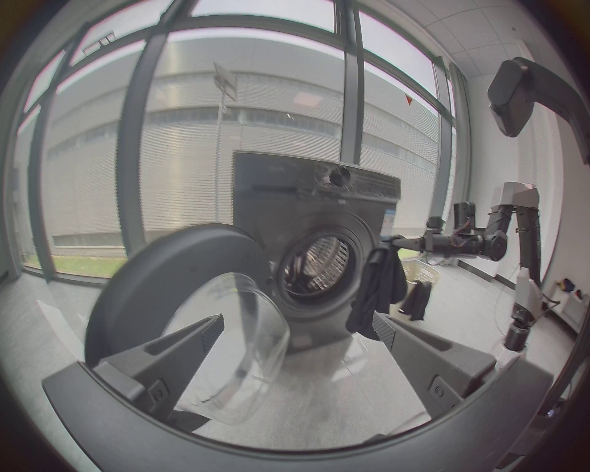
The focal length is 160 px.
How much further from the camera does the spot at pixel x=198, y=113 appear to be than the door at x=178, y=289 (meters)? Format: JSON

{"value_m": 0.58}

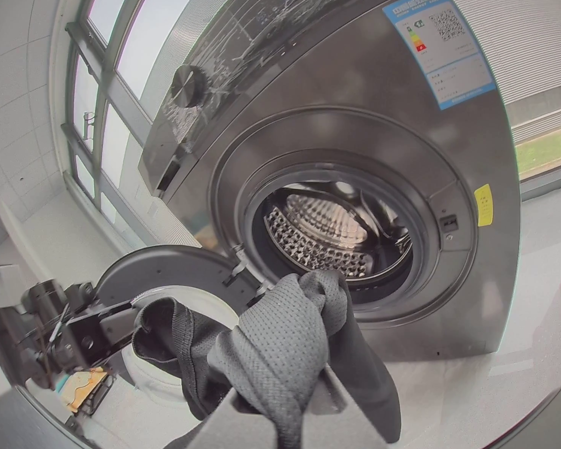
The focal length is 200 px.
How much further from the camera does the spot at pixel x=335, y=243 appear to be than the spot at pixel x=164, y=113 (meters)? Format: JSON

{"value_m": 0.31}

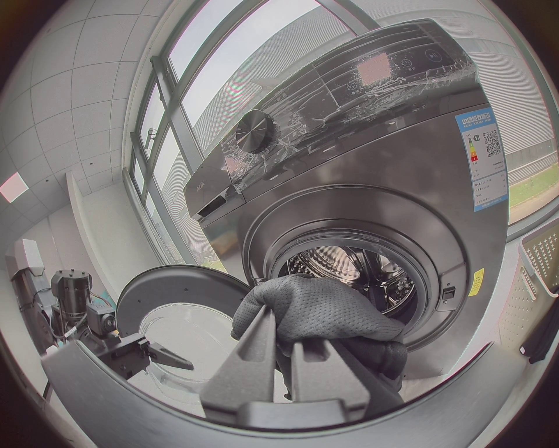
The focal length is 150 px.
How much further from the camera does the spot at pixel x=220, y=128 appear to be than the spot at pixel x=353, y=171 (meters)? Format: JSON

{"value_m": 0.85}

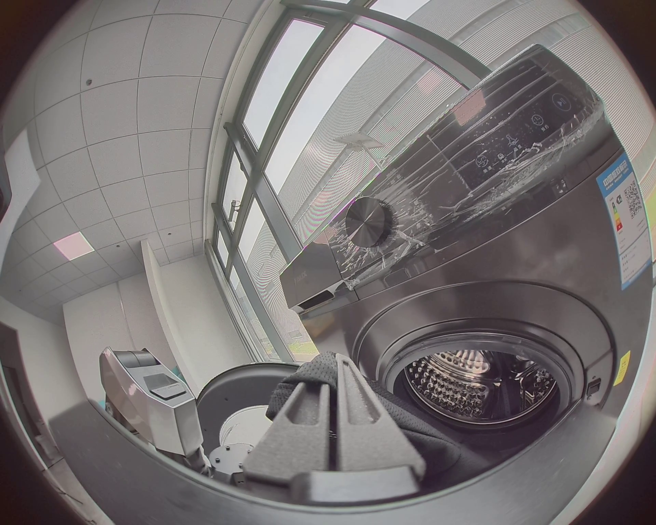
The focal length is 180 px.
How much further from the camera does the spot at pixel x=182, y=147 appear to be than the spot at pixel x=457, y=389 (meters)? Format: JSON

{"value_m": 1.14}

